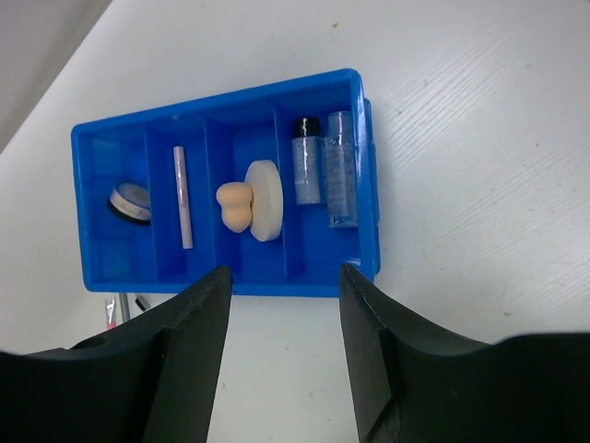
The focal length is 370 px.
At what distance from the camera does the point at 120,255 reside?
47.4 cm

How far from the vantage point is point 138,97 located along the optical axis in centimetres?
49.1

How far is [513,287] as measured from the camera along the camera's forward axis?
348 millimetres

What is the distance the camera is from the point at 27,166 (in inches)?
22.69

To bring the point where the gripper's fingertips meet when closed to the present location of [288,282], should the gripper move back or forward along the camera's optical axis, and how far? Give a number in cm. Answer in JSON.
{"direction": "forward", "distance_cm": 20.3}

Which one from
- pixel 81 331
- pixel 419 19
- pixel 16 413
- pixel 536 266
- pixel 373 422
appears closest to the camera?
pixel 16 413

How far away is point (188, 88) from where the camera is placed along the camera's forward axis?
18.23 inches

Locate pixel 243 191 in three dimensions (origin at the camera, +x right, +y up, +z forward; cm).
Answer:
(-5.6, 3.4, 38.7)

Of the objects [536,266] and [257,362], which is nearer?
[536,266]

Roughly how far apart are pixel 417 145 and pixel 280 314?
24.4 cm

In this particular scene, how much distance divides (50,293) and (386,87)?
0.583 meters

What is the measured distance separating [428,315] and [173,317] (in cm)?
33.9

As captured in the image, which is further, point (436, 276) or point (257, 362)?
point (257, 362)

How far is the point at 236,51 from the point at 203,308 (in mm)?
410

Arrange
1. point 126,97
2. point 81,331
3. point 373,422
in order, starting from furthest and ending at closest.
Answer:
point 81,331
point 126,97
point 373,422

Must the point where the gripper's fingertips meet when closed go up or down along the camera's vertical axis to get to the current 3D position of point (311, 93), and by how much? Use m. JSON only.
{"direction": "up", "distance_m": 0.140}

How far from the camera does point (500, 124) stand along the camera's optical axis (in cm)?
34.5

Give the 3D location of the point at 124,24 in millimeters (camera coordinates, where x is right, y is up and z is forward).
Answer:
(-235, 273, 493)

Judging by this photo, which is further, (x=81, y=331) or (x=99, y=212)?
(x=81, y=331)

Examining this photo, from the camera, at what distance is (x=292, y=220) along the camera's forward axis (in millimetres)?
388

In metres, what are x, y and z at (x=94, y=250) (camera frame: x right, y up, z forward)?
(-0.245, -0.032, 0.438)

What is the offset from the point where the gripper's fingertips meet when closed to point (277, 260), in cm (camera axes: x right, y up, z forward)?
(-1.8, -2.3, 27.7)

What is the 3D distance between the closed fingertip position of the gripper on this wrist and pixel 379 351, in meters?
0.079

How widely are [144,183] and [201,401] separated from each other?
442mm

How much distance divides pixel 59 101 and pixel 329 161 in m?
0.448

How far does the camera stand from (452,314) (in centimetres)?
36.9

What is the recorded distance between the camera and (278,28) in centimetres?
41.7
